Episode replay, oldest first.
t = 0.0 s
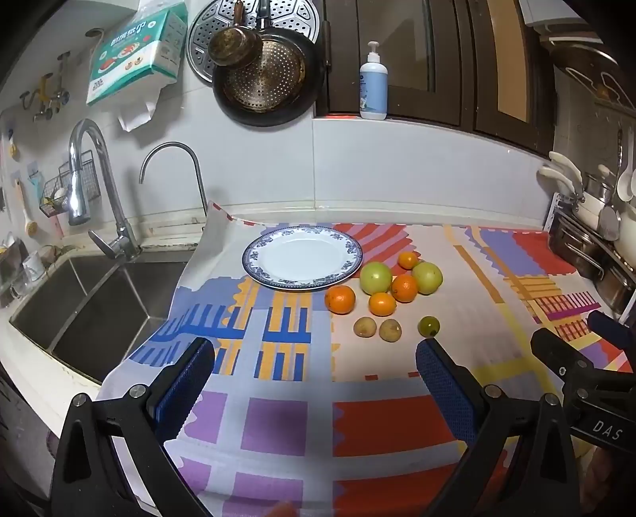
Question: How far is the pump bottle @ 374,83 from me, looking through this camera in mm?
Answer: 383 millimetres.

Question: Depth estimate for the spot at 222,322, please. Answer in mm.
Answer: 322 millimetres.

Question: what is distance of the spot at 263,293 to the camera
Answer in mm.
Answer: 374 millimetres.

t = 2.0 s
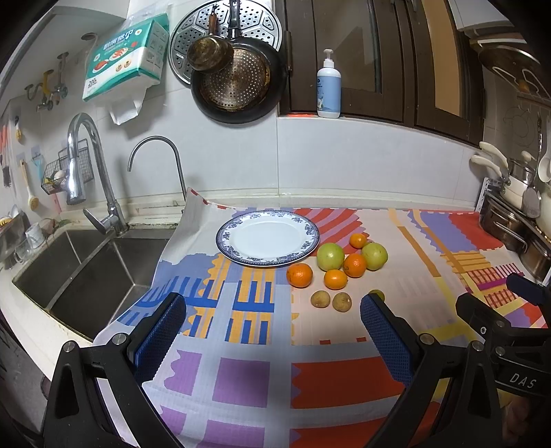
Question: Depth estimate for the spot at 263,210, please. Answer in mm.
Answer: 553 millimetres.

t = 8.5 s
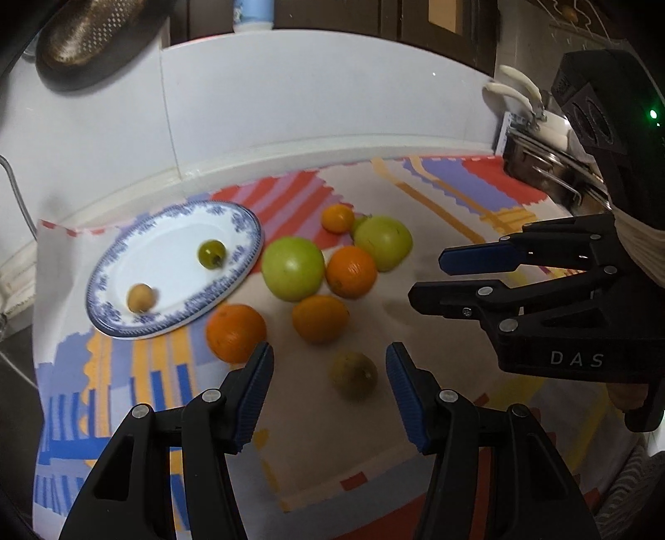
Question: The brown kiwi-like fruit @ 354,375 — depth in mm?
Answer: 139 millimetres.

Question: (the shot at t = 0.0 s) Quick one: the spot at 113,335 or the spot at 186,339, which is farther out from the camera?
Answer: The spot at 113,335.

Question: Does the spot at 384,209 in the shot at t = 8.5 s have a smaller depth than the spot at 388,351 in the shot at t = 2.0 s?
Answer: No.

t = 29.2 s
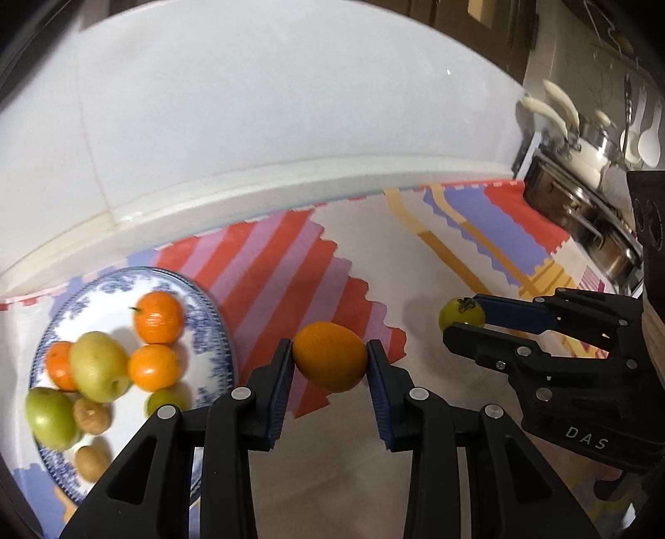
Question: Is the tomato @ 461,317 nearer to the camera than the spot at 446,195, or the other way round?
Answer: The tomato @ 461,317.

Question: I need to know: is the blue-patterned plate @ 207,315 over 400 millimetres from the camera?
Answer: No.

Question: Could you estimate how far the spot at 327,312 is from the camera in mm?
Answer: 198 millimetres.

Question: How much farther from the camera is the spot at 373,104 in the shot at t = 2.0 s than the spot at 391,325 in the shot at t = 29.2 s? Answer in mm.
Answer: 266 millimetres.

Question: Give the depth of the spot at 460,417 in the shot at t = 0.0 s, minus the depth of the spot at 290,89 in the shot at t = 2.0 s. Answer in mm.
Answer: -407 millimetres.

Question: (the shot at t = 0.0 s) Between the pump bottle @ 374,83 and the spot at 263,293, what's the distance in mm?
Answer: 464 millimetres.

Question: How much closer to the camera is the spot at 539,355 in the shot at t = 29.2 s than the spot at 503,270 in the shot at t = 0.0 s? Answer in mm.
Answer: 319 millimetres.

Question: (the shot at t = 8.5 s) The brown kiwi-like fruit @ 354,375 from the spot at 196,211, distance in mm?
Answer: 286 millimetres.

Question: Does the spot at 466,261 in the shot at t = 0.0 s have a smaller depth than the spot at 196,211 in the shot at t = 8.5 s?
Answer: No.

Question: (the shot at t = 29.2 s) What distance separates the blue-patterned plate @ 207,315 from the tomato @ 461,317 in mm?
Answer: 169 millimetres.

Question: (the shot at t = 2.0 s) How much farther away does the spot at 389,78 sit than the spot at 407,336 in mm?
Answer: 344 millimetres.

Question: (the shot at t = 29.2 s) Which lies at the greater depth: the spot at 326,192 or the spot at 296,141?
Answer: The spot at 326,192.

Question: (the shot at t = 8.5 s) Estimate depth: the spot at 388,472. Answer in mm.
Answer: 113 millimetres.

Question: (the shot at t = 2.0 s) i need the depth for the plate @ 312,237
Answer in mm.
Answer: 435 millimetres.

